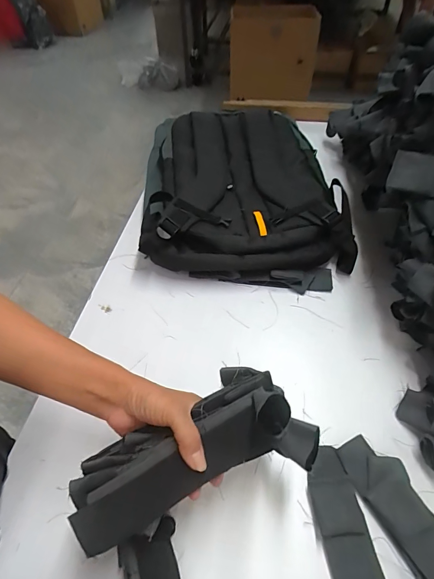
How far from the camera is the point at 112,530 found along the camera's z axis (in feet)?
0.95

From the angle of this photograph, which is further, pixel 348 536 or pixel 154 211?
pixel 154 211

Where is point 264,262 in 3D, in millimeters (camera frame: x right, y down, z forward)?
(77, -43, 566)

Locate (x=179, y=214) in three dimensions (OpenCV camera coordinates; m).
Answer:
(-0.063, -0.124, 0.574)

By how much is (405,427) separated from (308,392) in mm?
119

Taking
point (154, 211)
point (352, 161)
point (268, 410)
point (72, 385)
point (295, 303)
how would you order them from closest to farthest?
point (268, 410), point (72, 385), point (295, 303), point (154, 211), point (352, 161)

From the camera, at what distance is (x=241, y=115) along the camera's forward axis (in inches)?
34.25

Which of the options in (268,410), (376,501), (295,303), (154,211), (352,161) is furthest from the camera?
(352,161)

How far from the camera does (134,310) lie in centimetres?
55.7

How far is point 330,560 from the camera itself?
33.4cm

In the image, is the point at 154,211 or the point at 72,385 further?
the point at 154,211

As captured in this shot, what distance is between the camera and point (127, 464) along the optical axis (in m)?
0.30

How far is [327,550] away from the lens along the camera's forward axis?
339 millimetres

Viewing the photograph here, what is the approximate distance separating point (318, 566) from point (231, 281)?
15.16 inches

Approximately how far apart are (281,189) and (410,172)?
0.27m

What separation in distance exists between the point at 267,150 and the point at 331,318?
0.44 metres

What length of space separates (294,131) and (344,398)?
2.079ft

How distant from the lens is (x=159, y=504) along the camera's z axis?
0.30 meters

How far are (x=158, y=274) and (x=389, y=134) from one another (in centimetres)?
43.0

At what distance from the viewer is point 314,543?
0.35 metres

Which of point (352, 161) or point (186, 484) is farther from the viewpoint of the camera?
point (352, 161)

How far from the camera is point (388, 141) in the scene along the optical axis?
0.53 meters

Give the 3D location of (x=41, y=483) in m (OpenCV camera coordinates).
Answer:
(-0.200, 0.222, 0.396)
